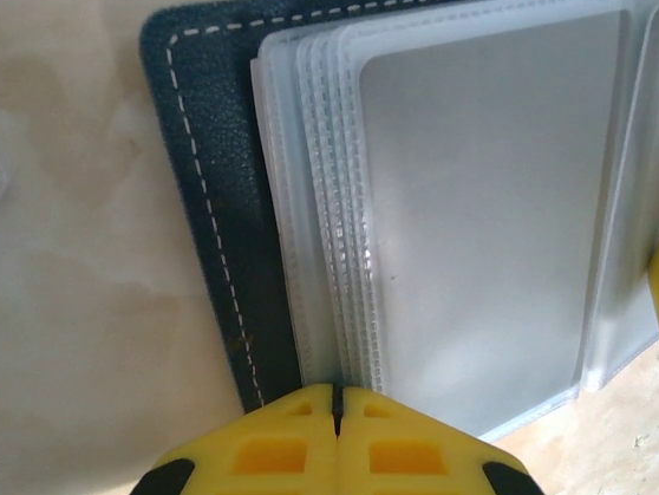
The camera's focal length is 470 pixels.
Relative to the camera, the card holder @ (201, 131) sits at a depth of 6.8 cm.
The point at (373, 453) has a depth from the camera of 7.0 cm.
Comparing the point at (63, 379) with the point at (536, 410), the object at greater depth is the point at (536, 410).
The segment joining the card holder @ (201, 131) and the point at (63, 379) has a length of 4.5 cm.
